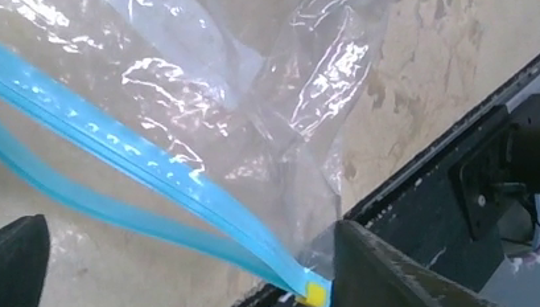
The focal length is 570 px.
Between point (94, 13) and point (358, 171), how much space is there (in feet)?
0.723

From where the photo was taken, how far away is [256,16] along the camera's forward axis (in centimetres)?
32.8

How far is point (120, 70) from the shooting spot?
0.871ft

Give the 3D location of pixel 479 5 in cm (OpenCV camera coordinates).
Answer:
(19.3, -13.7, 54.2)

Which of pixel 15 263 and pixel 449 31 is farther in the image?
pixel 449 31

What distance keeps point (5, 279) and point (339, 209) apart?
0.294 metres

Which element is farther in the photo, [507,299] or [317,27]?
[507,299]

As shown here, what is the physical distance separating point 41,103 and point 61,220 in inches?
3.71

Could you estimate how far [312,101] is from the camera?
1.179 feet

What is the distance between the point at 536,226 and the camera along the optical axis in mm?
584

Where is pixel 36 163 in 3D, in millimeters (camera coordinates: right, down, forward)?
(-102, 4, 239)

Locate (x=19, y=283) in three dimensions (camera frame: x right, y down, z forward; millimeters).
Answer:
(-55, 28, 120)

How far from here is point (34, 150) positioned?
23.9 centimetres

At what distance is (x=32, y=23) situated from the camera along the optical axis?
236mm

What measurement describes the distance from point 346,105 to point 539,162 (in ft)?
0.720

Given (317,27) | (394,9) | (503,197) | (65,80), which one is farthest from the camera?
(503,197)

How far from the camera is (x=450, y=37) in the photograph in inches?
19.72

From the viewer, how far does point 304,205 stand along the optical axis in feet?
1.181

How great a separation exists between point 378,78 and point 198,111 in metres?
0.175

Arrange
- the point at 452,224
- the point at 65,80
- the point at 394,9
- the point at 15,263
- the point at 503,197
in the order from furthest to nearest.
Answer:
the point at 503,197 → the point at 452,224 → the point at 394,9 → the point at 65,80 → the point at 15,263

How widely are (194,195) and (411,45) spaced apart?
0.976ft

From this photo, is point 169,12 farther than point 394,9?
No

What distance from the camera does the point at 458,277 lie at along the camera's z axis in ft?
1.597
